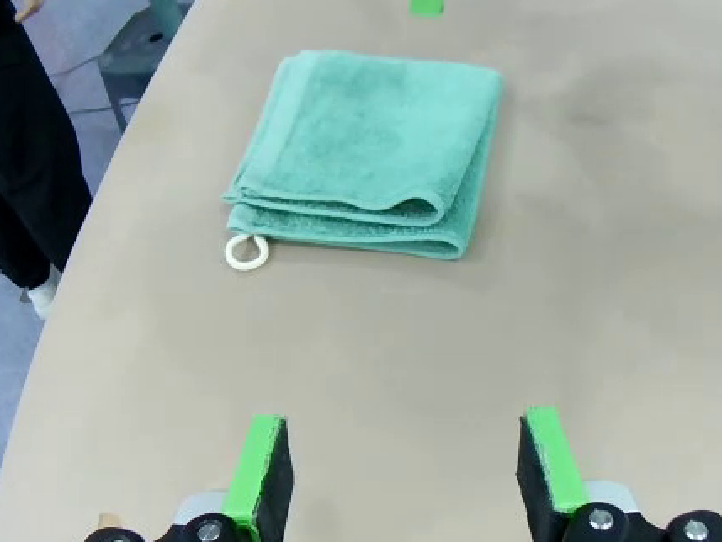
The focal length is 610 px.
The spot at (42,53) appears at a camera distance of 2.171 meters.
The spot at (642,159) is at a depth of 0.423 meters.
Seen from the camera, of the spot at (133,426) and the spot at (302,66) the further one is the spot at (302,66).
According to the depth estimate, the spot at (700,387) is 0.331 meters from the camera.
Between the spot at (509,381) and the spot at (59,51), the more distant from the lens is the spot at (59,51).
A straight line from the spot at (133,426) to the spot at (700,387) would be 0.360 meters long.
